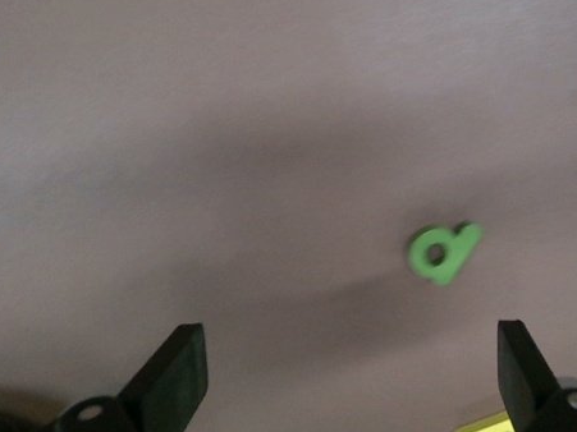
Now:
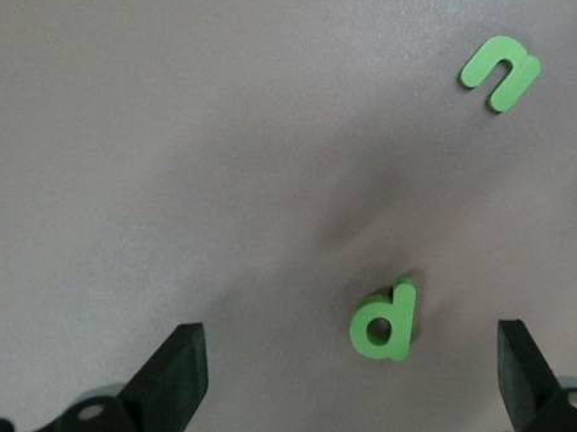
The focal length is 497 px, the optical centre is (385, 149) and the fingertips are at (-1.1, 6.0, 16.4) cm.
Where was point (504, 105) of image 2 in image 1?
out of view
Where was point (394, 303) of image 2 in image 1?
[458, 237]
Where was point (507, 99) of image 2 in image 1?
out of view
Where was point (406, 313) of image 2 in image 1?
[463, 248]
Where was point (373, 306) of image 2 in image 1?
[439, 232]
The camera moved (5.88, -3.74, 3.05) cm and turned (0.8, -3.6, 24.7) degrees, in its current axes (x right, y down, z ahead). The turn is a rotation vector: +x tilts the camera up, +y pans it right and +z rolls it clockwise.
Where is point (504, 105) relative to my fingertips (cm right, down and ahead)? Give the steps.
In image 1: out of view, so can't triangulate
Depth ≈ 18.7 cm
Right of the camera = (x − centre x) × depth / focal length = (504 − 385) × 18.7 / 497 = 4.5 cm
Down from the camera = (y − centre y) × depth / focal length = (105 − 149) × 18.7 / 497 = -1.7 cm
From the fingertips = (right, down, depth) − fingertips = (4.5, -1.7, 18.7) − (-1.1, 6.0, 16.4) = (5.6, -7.7, 2.3) cm
Between the fingers? no
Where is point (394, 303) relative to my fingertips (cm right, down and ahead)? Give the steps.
In image 1: (458, 237)
Lens distortion: small
With the camera's turn undone = (458, 237) rotated by (-0.8, 3.6, -24.7) degrees = (522, 199)
Parallax in x = 522 − 394 = 128 px
Pixels from centre = 522 − 385 = 137 px
Depth = (focal length × move right − pixels from centre × move ahead) / parallax = (497 × 5.88 − 137 × 3.05) / 128 = (2922.36 − 417.85) / 128 = 2504.51 / 128 = 19.6 cm
Right of the camera = (x − centre x) × depth / focal length = (394 − 385) × 19.6 / 497 = 0.4 cm
Down from the camera = (y − centre y) × depth / focal length = (303 − 149) × 19.6 / 497 = 6.1 cm
From the fingertips = (right, down, depth) − fingertips = (0.4, 6.1, 19.6) − (-1.1, 6.0, 16.4) = (1.5, 0.1, 3.2) cm
Between the fingers? no
